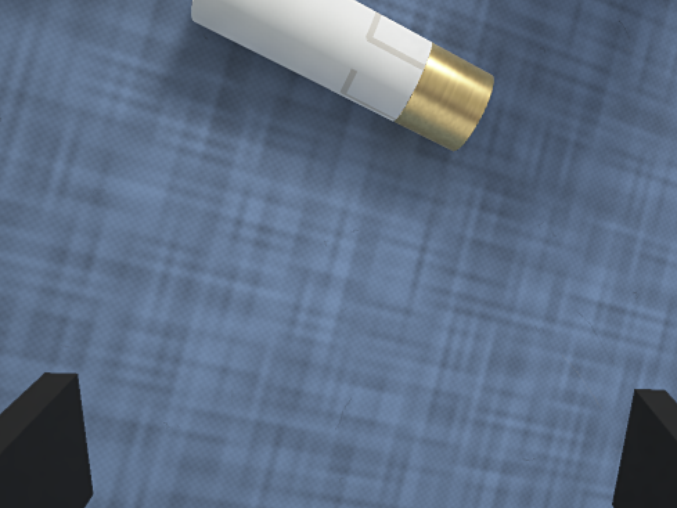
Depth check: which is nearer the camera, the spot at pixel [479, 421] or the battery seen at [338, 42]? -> That's the battery seen at [338, 42].
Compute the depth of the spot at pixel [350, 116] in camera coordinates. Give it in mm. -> The camera is 159 mm from the spot at pixel [350, 116].
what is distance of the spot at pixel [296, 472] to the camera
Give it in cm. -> Somewhere near 16 cm.
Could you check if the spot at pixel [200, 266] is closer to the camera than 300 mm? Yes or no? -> Yes.
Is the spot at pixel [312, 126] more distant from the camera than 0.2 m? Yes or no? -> No.
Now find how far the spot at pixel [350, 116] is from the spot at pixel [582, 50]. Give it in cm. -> Somewhere around 7 cm.
